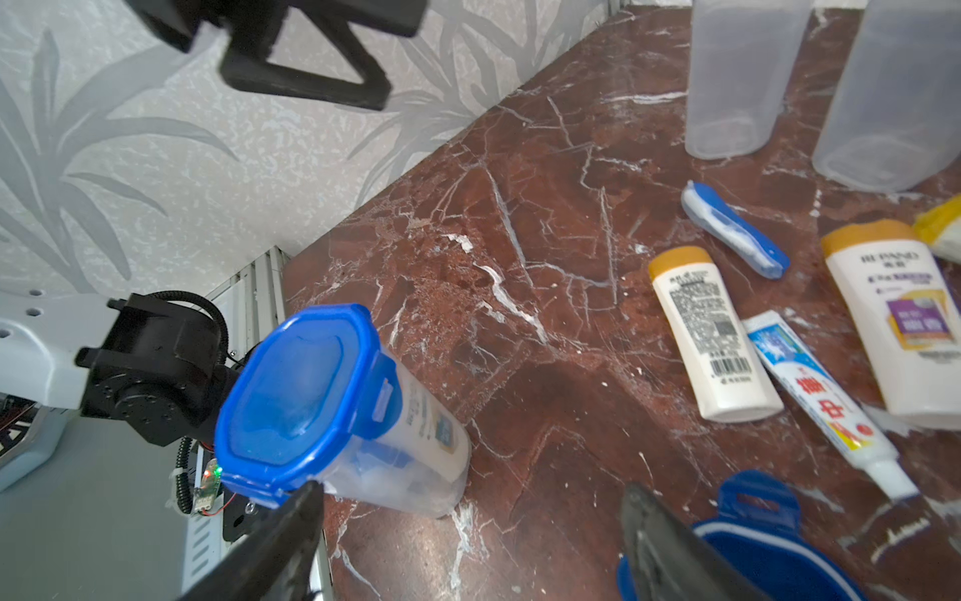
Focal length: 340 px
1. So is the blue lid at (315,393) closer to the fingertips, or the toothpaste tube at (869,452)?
The blue lid
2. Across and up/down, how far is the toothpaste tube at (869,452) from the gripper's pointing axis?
0.194 m right / 0.046 m down
